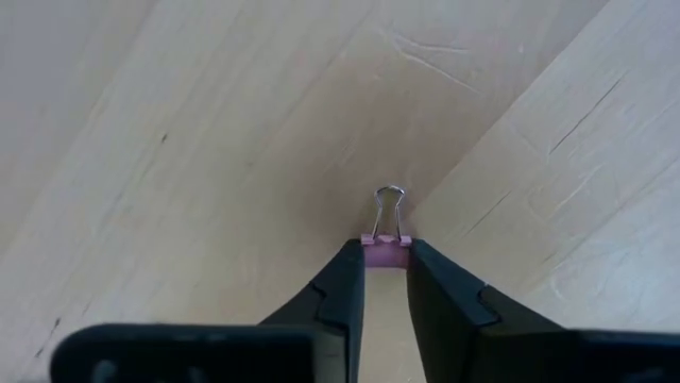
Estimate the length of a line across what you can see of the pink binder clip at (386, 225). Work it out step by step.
Real span ≈ 2.5 cm
Edges: (385, 266), (389, 185)
Span in the image = √((389 − 385)² + (266 − 185)²) = 81 px
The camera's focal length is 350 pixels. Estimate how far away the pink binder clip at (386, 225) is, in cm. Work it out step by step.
Depth = focal length × real span ÷ span in the image = 350 × 2.5 ÷ 81 = 10.8 cm
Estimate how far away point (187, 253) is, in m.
0.11
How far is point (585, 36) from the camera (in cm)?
9.6
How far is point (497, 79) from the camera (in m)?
0.10
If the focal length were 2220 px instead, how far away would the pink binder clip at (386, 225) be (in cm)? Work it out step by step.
Depth = focal length × real span ÷ span in the image = 2220 × 2.5 ÷ 81 = 68.5 cm
